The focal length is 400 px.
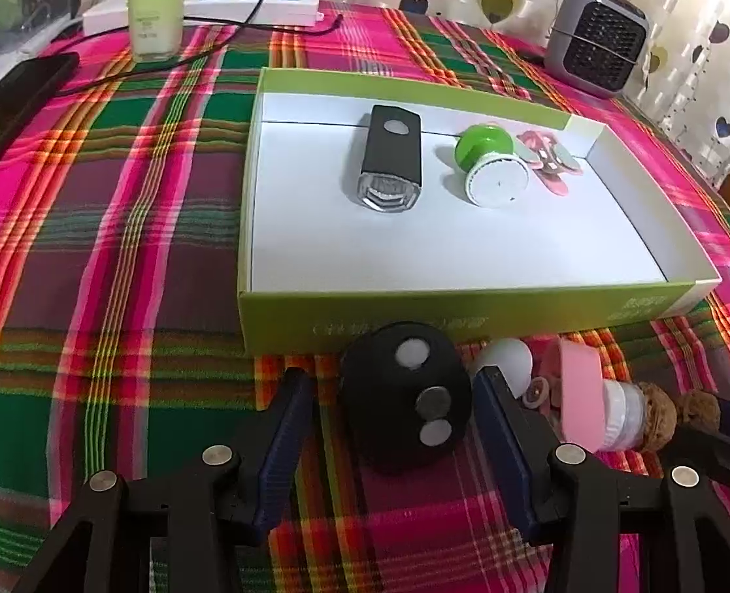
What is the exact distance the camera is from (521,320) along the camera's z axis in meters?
0.140

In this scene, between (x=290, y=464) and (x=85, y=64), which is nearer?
(x=290, y=464)

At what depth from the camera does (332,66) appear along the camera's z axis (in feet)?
0.876

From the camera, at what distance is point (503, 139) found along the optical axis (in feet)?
0.631

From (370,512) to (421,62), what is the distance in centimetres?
34.4

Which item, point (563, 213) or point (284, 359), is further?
point (563, 213)

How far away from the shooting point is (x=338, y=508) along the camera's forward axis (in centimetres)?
10.9

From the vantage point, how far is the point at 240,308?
10.7 centimetres

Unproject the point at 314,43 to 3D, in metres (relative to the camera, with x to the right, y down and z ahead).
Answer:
(-0.047, -0.216, 0.295)

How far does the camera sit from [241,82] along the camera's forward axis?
0.768 ft

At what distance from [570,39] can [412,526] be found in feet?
1.526

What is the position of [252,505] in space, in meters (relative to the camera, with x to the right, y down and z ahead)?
(-0.022, 0.041, 0.069)

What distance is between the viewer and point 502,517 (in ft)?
0.371

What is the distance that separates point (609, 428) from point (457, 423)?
0.185 ft

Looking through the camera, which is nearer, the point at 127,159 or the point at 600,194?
the point at 127,159

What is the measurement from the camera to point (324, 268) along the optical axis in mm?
157

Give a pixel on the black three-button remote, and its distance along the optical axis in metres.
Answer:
(404, 396), 0.108 metres

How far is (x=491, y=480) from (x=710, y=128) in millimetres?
980
